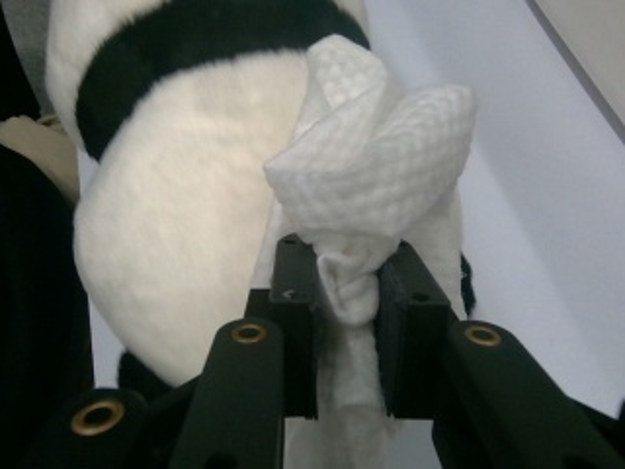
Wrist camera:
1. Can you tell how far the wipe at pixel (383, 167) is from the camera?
8.2 cm
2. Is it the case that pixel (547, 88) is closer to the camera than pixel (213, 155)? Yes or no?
no
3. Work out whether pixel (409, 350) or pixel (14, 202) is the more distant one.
pixel (14, 202)
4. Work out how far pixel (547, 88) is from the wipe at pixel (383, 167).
25.2 cm
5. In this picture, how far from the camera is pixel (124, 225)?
12.9 cm
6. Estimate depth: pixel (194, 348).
12.6 cm
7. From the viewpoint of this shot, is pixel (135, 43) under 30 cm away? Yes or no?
yes
